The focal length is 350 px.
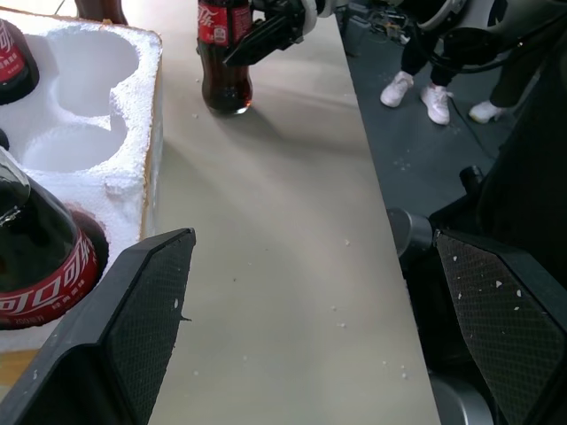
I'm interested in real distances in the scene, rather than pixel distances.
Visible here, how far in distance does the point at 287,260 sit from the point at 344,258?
5.1 cm

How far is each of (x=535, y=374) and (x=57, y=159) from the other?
0.842 ft

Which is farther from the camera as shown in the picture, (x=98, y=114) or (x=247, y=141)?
(x=247, y=141)

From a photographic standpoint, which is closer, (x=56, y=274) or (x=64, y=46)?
(x=56, y=274)

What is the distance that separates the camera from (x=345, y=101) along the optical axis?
0.429 metres

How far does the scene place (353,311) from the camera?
0.902 ft

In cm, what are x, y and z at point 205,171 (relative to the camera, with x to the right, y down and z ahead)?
(-7.2, -4.0, 32.3)

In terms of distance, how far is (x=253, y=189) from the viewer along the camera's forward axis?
1.059ft

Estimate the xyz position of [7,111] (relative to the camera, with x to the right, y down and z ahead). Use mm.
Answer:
(-187, -70, 232)

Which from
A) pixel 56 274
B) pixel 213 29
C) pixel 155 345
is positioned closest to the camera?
pixel 155 345

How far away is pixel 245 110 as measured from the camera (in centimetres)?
38.2

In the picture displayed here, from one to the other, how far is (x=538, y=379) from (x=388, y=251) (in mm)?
256

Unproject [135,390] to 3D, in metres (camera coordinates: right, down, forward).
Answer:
(-0.027, 0.033, 0.064)

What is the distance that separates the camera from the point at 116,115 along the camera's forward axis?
225 millimetres

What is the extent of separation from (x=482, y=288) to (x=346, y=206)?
0.256 m

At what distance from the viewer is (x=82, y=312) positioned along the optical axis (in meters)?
0.061

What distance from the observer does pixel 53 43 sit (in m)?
0.251

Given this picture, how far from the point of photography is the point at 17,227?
0.125 meters

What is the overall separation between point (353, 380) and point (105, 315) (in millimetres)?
227

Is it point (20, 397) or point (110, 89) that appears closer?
point (20, 397)

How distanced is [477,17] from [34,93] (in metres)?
0.384

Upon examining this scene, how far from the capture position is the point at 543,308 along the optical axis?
0.062 metres

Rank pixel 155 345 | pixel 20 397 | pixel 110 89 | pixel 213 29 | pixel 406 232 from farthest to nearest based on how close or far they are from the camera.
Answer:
pixel 406 232 → pixel 213 29 → pixel 110 89 → pixel 155 345 → pixel 20 397
